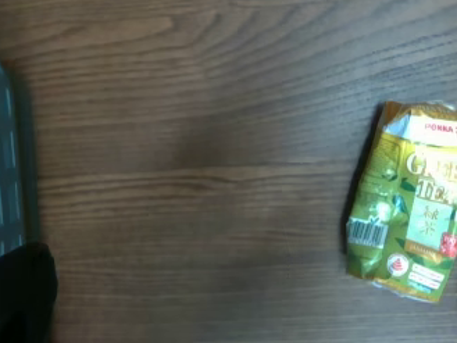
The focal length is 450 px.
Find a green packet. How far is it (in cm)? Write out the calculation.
Pixel: (407, 222)
Endpoints: (386, 287), (442, 105)
Size in the image = √((442 - 386)² + (287 - 105)²) = 190 px
Real size ≈ 12.8 cm
Depth = focal length · real size / size in the image = 450 · 12.8 / 190 = 30.3 cm
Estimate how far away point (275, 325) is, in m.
0.348
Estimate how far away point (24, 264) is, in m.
0.085
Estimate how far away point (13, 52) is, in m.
0.371
